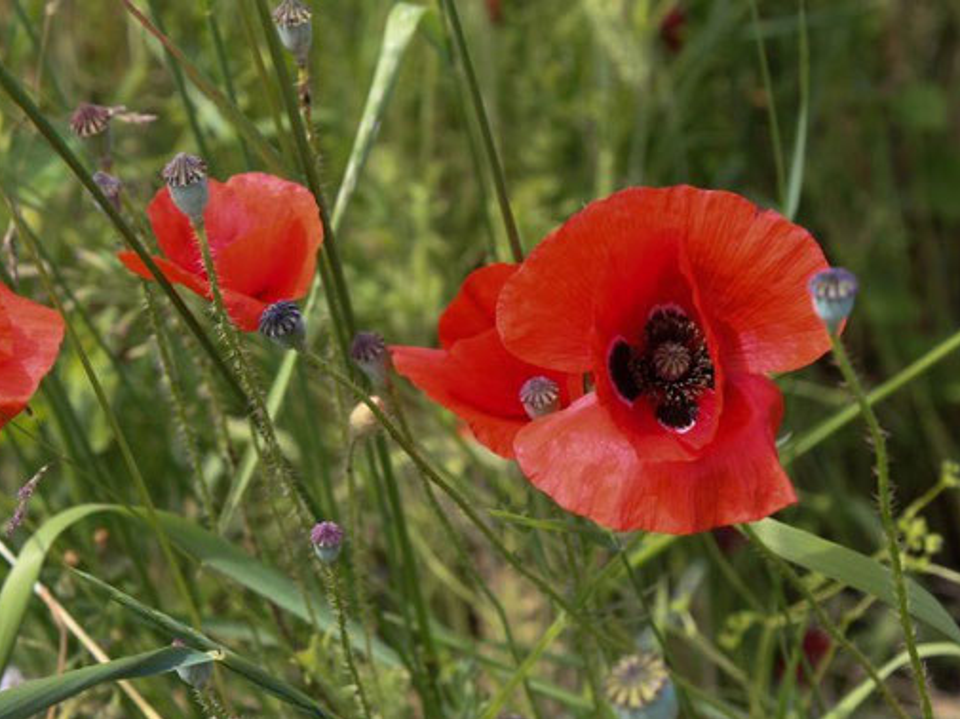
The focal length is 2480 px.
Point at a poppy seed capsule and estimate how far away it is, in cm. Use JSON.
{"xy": [643, 695], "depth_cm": 47.4}
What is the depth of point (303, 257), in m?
0.553
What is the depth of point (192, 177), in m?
0.501
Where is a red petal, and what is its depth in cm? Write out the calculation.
Location: (662, 487)
Opposite edges: (523, 470), (780, 465)
Apparent span = √((780 − 523)² + (470 − 465)²) = 257 px
Real span ≈ 5.2 cm
Distance = focal length × real span ÷ apparent span = 2480 × 5.2 ÷ 257 = 50.2 cm
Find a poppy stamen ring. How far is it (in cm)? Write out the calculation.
Location: (664, 368)
Opposite edges: (656, 309), (675, 430)
Apparent span = √((675 − 656)² + (430 − 309)²) = 122 px
Real span ≈ 2.7 cm
Distance = focal length × real span ÷ apparent span = 2480 × 2.7 ÷ 122 = 54.9 cm
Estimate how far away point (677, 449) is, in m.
0.502
